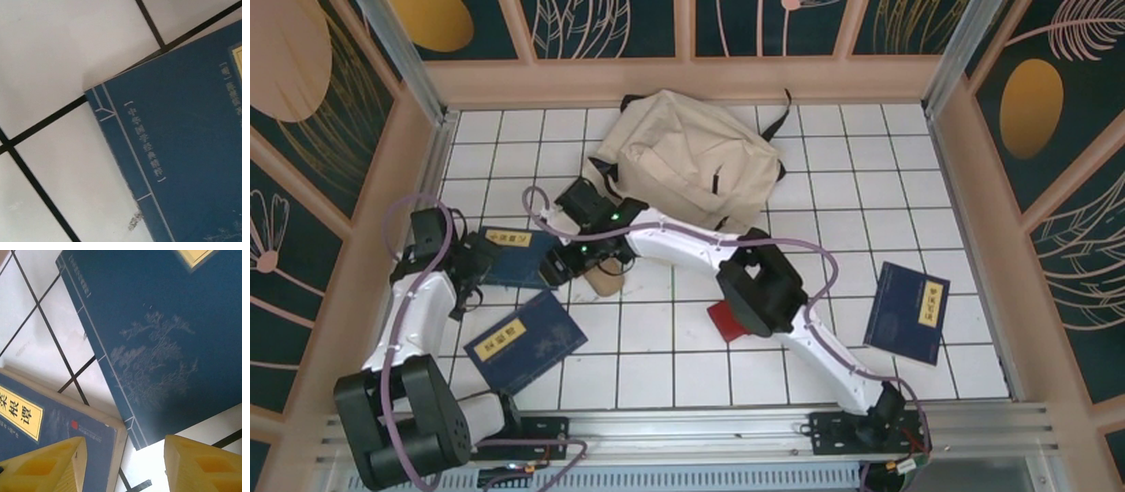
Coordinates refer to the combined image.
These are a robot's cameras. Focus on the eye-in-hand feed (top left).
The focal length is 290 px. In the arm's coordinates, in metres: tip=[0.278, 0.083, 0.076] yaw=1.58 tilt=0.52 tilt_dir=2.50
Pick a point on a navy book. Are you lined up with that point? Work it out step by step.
Navy book: pixel (224, 164)
Spot straight below the gripper: (89, 177)
Offset right in the image ≈ 0.079 m
Offset up in the image ≈ 0.004 m
Image right, in the arm's axes = (cos(yaw), sin(yaw)) = (cos(1.58), sin(1.58)) = (-0.009, 1.000)
Image up, in the arm's axes = (-sin(yaw), cos(yaw)) = (-1.000, -0.009)
Move = offset right × image right + offset up × image up = 0.079 × (-0.009, 1.000) + 0.004 × (-1.000, -0.009) = (-0.005, 0.079) m
Target = tip + move = (0.278, 0.083) + (-0.005, 0.079) = (0.273, 0.162) m
Distance to move = √((-0.005)² + 0.079²) = 0.079 m
Lined up (within 0.02 m)? 0.079 ≥ 0.02, so no
